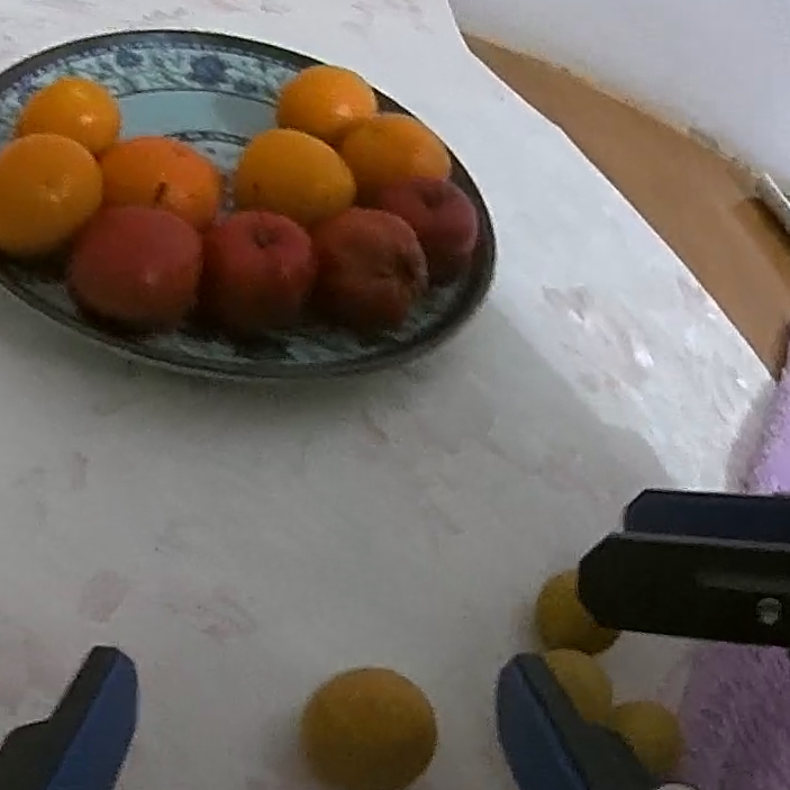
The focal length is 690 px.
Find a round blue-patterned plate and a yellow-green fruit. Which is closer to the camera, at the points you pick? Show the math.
Round blue-patterned plate: pixel (206, 88), depth ≈ 23.4 cm
Yellow-green fruit: pixel (369, 723), depth ≈ 12.4 cm
Depths: 12.4 < 23.4
Closer: yellow-green fruit
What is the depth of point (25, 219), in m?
0.142
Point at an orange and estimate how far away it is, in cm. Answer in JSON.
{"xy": [44, 184], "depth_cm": 14.2}
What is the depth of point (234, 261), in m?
0.159
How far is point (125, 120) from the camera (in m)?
0.213
